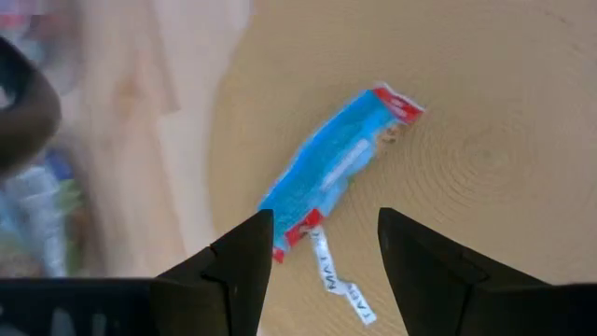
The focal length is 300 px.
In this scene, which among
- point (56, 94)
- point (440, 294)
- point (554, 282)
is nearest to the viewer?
point (440, 294)

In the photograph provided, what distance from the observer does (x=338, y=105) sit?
0.206 metres

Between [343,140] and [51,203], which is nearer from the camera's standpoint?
[343,140]

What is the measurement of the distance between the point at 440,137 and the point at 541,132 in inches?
2.33

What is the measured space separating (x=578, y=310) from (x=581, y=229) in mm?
195

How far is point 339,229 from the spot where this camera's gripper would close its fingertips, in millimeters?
99

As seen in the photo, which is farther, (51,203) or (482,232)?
(51,203)

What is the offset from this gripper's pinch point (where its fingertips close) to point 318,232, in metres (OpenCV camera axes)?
(0.002, 0.023, 0.097)

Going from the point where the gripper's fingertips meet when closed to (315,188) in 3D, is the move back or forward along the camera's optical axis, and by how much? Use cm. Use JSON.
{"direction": "forward", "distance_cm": 7.9}

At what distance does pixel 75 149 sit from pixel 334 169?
0.704ft

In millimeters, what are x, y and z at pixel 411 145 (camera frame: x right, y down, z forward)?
(72, -16, 197)

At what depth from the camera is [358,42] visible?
0.203 m

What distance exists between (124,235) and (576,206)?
31.1cm

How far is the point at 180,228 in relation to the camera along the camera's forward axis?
8.96 inches

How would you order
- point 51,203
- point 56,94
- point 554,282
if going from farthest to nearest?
point 56,94
point 51,203
point 554,282

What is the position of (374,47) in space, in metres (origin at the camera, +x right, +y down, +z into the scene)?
(0.049, -0.082, 0.201)

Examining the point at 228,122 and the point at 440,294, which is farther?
the point at 228,122

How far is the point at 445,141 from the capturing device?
19.3 cm

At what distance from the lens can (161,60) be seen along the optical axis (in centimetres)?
23.2

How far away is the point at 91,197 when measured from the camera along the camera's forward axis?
24.1 centimetres

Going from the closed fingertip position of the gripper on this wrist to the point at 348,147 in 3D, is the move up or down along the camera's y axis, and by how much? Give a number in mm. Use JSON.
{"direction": "up", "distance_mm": 34}

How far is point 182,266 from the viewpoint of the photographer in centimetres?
6.5

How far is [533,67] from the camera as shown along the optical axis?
0.605 ft

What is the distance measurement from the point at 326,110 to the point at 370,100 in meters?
0.036

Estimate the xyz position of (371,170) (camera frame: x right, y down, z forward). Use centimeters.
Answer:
(4.7, -0.1, 20.1)

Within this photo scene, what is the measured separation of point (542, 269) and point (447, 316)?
0.167 meters

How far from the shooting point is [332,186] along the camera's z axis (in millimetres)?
189
